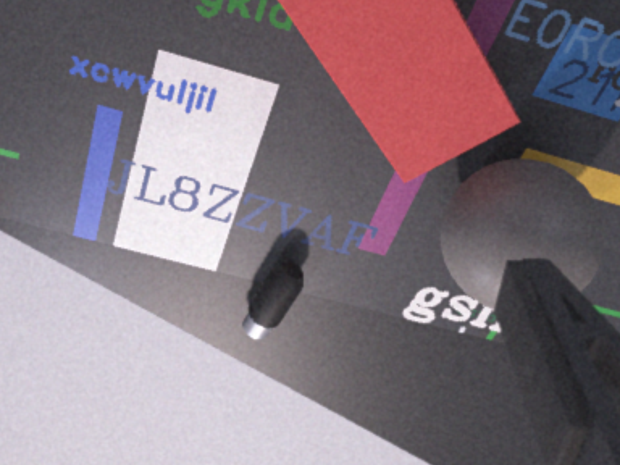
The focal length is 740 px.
Prompt: Depth of the plug seen at <273, 299> from the viewer?
A: 7.0 inches B: 32.7 inches C: 15.2 inches D: 70.7 inches
Response: C

Prompt: What's the z-distance of the spot at pixel <183, 380> from the camera?
A: 64.8 inches B: 31.8 inches C: 132.2 inches
Response: A

Prompt: Estimate the distance between the camera and the spot at pixel <7, 404>.
A: 43.5 inches B: 28.4 inches C: 66.4 inches D: 18.6 inches
Response: C

Prompt: Can you measure the spot at pixel <218, 435> to the ball seen at <520, 225>?
A: 543.1 inches B: 61.3 inches C: 126.8 inches D: 262.5 inches
Response: B

